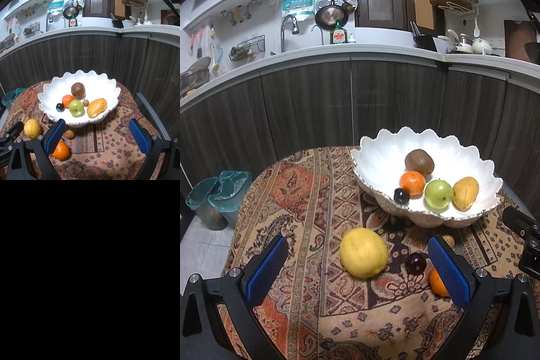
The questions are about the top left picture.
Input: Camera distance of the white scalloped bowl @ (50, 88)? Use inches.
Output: 12.7 inches
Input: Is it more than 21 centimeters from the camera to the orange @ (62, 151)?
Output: nope
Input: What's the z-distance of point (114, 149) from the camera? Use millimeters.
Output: 168 millimeters
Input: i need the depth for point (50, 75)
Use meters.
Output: 0.798 meters
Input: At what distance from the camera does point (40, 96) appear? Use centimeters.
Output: 25.8 centimeters
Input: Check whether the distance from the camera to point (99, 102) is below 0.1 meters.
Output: nope
